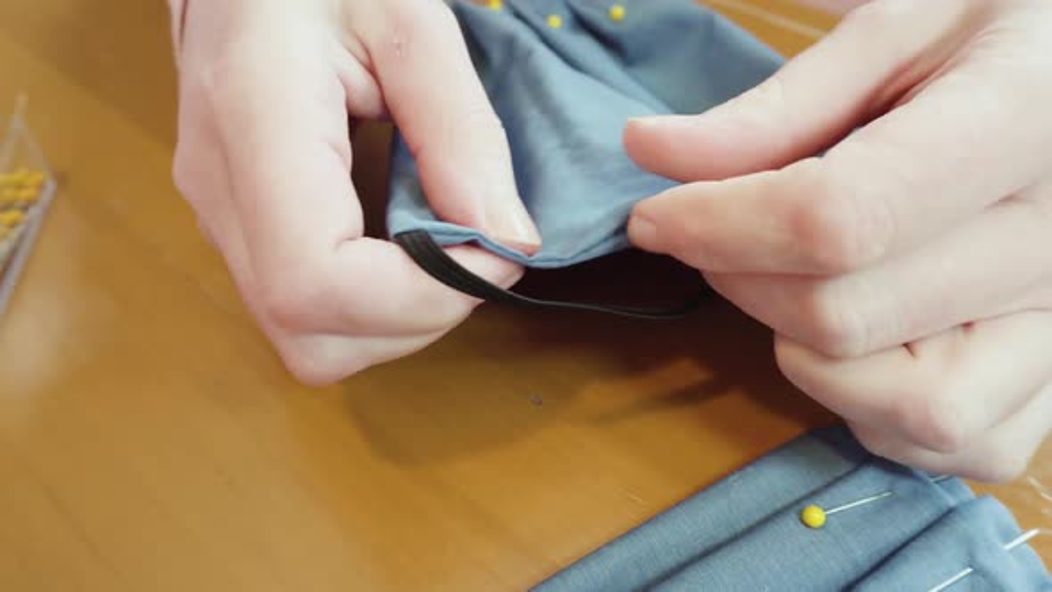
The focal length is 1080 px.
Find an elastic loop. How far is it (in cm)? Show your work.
Pixel: (500, 295)
Edges: (393, 238), (689, 312)
Size in pixels = sqrt((689 - 393)^2 + (312 - 238)^2) = 305 px
Physical size: about 5.8 cm
Depth = focal length * physical size / size in pixels = 1080 * 5.8 / 305 = 20.5 cm
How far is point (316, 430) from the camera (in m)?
0.244
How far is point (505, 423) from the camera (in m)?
0.245
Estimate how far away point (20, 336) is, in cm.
26.4
